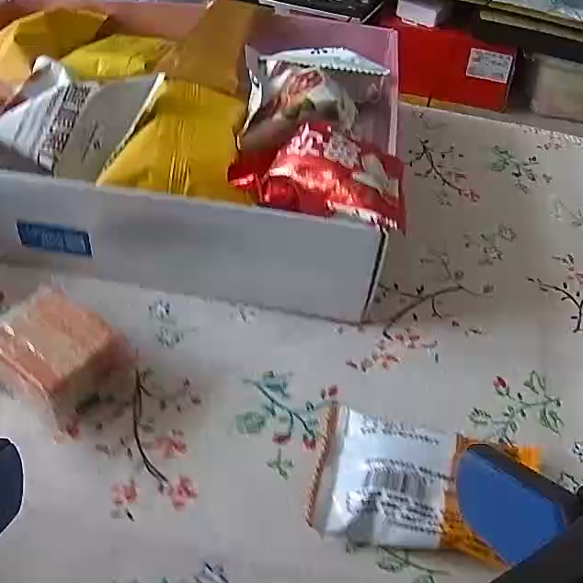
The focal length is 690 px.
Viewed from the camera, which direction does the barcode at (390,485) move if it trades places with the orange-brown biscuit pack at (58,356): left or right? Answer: left
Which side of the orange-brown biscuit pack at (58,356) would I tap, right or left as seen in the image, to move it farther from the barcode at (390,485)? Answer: right
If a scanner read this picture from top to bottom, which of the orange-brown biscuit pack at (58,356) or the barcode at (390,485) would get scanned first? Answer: the orange-brown biscuit pack
